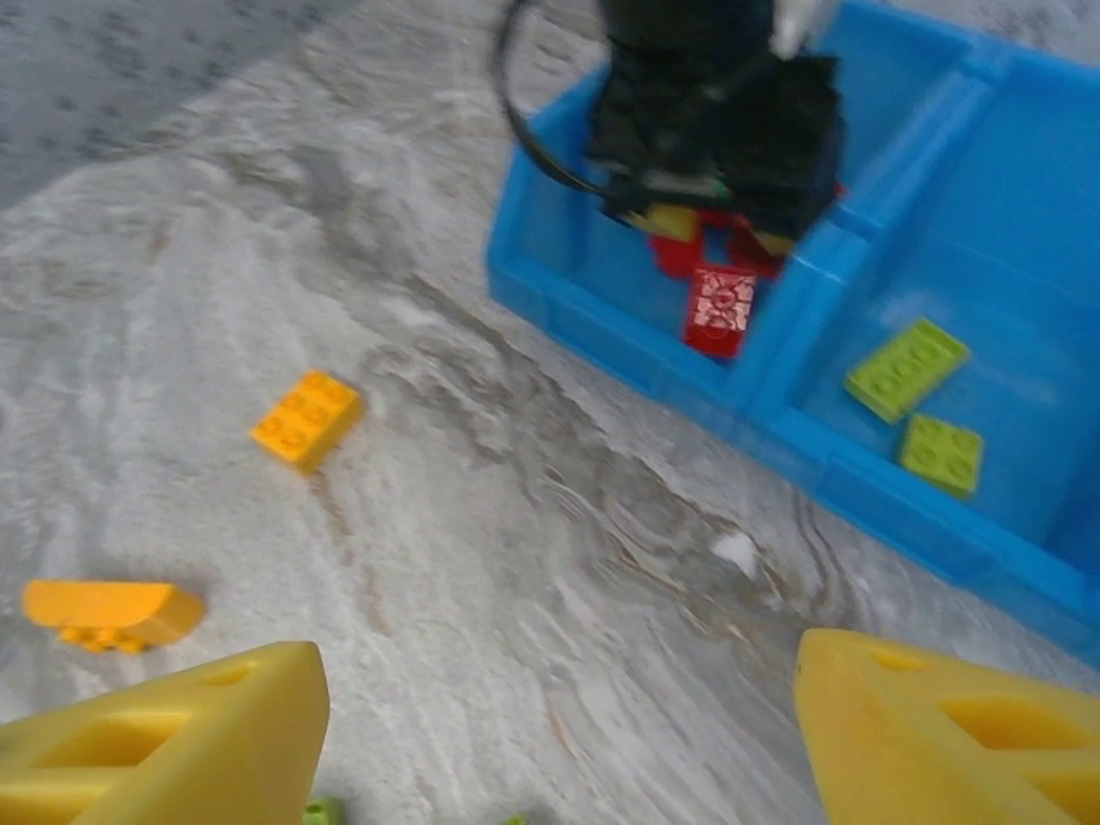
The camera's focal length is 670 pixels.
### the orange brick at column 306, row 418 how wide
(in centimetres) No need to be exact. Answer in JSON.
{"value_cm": 5}

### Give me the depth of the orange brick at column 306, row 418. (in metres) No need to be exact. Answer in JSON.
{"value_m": 0.34}

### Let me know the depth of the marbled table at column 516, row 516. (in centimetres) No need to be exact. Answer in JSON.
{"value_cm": 33}

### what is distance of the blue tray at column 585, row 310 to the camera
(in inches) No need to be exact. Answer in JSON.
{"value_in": 13}

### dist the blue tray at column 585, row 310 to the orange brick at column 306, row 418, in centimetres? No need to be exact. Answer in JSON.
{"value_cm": 15}

